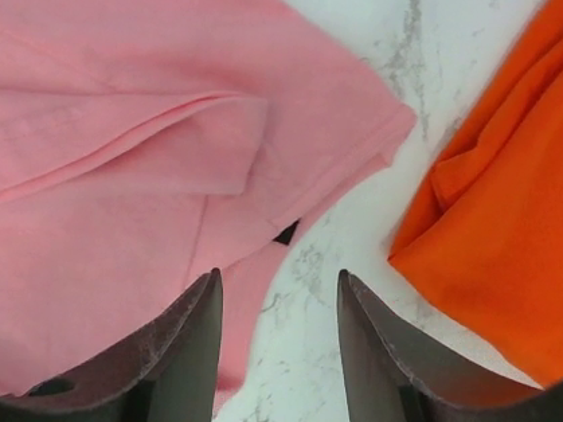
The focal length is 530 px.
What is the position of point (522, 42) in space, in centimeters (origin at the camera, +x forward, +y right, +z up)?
(30.0, 13.8, 9.7)

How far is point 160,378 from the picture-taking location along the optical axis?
0.258 ft

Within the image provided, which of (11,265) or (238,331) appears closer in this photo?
(11,265)

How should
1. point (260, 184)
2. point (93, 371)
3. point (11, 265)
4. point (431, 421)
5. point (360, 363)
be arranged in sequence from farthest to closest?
1. point (260, 184)
2. point (11, 265)
3. point (360, 363)
4. point (93, 371)
5. point (431, 421)

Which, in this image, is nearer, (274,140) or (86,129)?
(86,129)

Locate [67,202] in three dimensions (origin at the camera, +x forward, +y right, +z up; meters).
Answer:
(0.219, -0.089, 0.004)

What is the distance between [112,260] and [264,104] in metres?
0.096

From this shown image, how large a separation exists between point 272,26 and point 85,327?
15.9 cm

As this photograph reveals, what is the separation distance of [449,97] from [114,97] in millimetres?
180

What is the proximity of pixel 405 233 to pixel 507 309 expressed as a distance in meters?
0.077

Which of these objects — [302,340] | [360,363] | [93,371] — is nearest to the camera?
[93,371]

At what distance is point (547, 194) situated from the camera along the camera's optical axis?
29.0 centimetres

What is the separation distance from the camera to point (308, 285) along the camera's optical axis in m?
0.274

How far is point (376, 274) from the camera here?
0.291 metres

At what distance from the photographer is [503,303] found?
29.7 centimetres

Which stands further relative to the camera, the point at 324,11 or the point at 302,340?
the point at 302,340

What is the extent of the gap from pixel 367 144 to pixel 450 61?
0.276ft

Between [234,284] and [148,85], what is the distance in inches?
3.93

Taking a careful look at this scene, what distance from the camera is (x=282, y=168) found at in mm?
249

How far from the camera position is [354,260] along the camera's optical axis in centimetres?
28.3

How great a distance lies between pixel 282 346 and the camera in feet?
0.898

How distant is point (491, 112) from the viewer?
0.291 meters

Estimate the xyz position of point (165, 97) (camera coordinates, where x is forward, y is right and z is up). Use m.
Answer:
(0.221, -0.048, 0.048)
